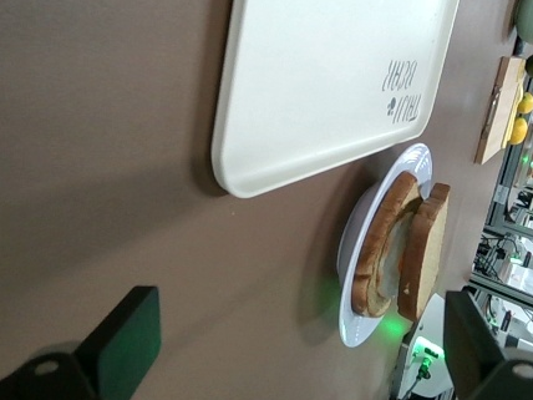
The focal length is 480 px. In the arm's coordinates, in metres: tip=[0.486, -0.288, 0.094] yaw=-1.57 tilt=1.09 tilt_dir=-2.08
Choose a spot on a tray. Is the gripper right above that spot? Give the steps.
Tray: pixel (341, 15)
Where the gripper would land: (106, 218)
Error right in the picture ≈ 0.204 m
Error up in the picture ≈ 0.033 m
Picture right, in the arm's axes = (cos(yaw), sin(yaw)) = (cos(-1.57), sin(-1.57)) = (0.001, -1.000)
Picture up, in the arm's axes = (-sin(yaw), cos(yaw)) = (1.000, 0.001)
Move = error right × picture right + error up × picture up = 0.204 × (0.001, -1.000) + 0.033 × (1.000, 0.001) = (0.033, -0.204) m
Goal = tip + move = (0.486, -0.288) + (0.033, -0.204) = (0.519, -0.492) m
Length of the move = √(0.033² + (-0.204)²) = 0.207 m
Lined up (within 0.02 m)? 0.207 ≥ 0.02, so no
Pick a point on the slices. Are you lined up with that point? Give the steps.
Slices: pixel (424, 253)
Where the gripper would land: (106, 218)
Error right in the picture ≈ 0.224 m
Error up in the picture ≈ -0.180 m
Picture right, in the arm's axes = (cos(yaw), sin(yaw)) = (cos(-1.57), sin(-1.57)) = (0.001, -1.000)
Picture up, in the arm's axes = (-sin(yaw), cos(yaw)) = (1.000, 0.001)
Move = error right × picture right + error up × picture up = 0.224 × (0.001, -1.000) + (-0.180) × (1.000, 0.001) = (-0.180, -0.224) m
Goal = tip + move = (0.486, -0.288) + (-0.180, -0.224) = (0.306, -0.512) m
Length of the move = √((-0.180)² + (-0.224)²) = 0.287 m
Lined up (within 0.02 m)? 0.287 ≥ 0.02, so no
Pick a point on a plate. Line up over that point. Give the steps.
Plate: pixel (356, 328)
Where the gripper would land: (106, 218)
Error right in the picture ≈ 0.191 m
Error up in the picture ≈ -0.278 m
Picture right, in the arm's axes = (cos(yaw), sin(yaw)) = (cos(-1.57), sin(-1.57)) = (0.001, -1.000)
Picture up, in the arm's axes = (-sin(yaw), cos(yaw)) = (1.000, 0.001)
Move = error right × picture right + error up × picture up = 0.191 × (0.001, -1.000) + (-0.278) × (1.000, 0.001) = (-0.278, -0.191) m
Goal = tip + move = (0.486, -0.288) + (-0.278, -0.191) = (0.208, -0.479) m
Length of the move = √((-0.278)² + (-0.191)²) = 0.337 m
Lined up before the move (within 0.02 m)? 0.337 ≥ 0.02, so no
